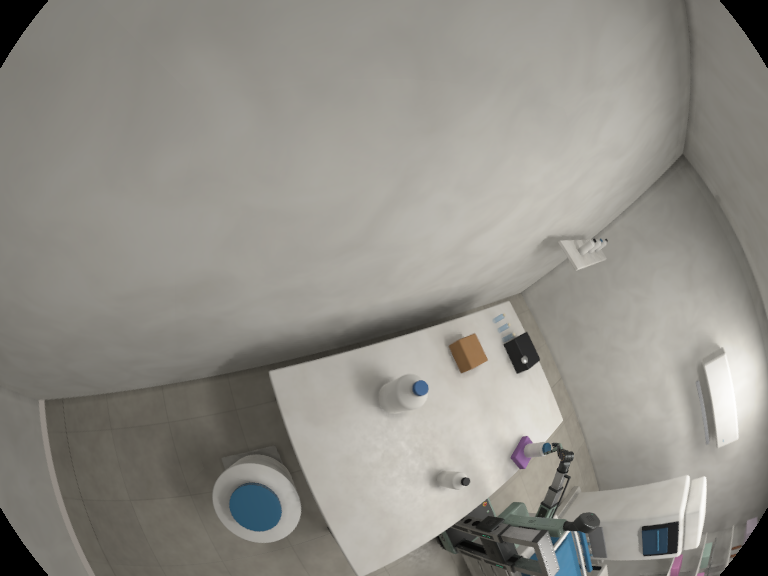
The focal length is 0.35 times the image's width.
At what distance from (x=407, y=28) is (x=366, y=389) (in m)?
1.540

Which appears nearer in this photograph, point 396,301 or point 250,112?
point 250,112

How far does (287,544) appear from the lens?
4.120ft

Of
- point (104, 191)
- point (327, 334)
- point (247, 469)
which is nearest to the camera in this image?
point (104, 191)

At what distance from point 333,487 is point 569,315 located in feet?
11.737

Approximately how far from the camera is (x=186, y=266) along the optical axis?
678mm

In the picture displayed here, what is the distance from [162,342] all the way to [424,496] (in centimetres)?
164.4

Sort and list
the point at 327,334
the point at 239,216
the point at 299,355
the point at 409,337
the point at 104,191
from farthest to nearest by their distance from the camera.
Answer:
the point at 299,355, the point at 327,334, the point at 409,337, the point at 239,216, the point at 104,191

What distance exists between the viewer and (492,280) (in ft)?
7.596

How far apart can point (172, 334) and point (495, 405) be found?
2.050 m

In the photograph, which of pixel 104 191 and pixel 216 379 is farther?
pixel 216 379

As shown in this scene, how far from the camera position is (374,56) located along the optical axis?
383 millimetres

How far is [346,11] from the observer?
0.913 ft

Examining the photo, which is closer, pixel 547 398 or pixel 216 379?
pixel 216 379

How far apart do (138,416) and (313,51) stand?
2488 mm

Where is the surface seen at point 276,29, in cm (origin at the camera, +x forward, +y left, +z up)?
(26.8, 18.0, 43.2)

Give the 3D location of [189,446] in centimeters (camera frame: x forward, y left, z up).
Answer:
(137.9, 146.8, -119.7)

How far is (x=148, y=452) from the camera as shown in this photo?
3.873ft

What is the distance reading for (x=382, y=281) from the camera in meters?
1.380

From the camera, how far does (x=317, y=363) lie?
140.2cm

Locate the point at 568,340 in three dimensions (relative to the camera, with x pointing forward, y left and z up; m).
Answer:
(3.153, -2.658, -0.756)

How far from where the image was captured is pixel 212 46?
0.794 feet

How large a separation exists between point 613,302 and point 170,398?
4.768 m
